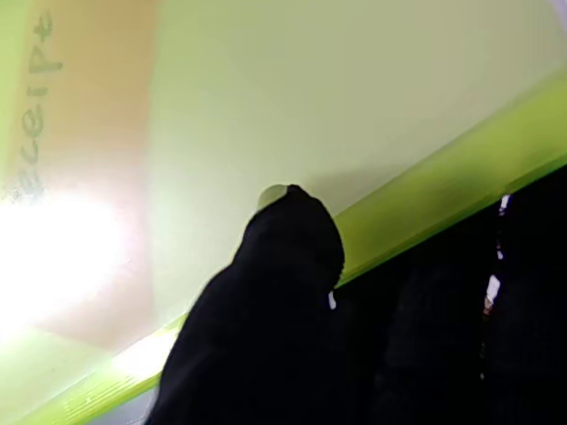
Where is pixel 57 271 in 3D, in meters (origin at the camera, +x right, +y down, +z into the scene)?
(-0.079, 0.022, 0.200)

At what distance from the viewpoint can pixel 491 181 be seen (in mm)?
102

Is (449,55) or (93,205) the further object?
(93,205)

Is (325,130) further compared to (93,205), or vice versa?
(93,205)

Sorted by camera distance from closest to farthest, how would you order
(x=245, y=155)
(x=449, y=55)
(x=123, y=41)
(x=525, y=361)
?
(x=525, y=361), (x=449, y=55), (x=245, y=155), (x=123, y=41)

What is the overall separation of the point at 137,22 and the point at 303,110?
2.67 inches

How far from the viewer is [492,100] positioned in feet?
0.40

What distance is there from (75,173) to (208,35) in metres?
0.07

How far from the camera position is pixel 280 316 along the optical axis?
0.07 metres

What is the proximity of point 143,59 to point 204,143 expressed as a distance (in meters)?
0.04

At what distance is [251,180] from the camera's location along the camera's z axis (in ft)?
0.53

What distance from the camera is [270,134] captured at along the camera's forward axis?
0.16 meters

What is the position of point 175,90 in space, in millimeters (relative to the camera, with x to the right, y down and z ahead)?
(-33, -39, 175)

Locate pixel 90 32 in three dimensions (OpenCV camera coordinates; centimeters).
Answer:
(-6.3, -6.1, 18.9)

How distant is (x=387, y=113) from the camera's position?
5.44 inches

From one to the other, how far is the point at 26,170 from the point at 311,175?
114 millimetres

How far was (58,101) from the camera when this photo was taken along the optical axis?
19.7 cm

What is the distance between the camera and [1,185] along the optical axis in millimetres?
213

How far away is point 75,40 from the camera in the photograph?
0.632 feet

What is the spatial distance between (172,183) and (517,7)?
0.385ft

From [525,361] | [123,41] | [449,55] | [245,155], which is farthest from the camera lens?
[123,41]

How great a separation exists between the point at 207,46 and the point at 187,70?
10 mm

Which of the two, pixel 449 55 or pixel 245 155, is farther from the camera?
pixel 245 155
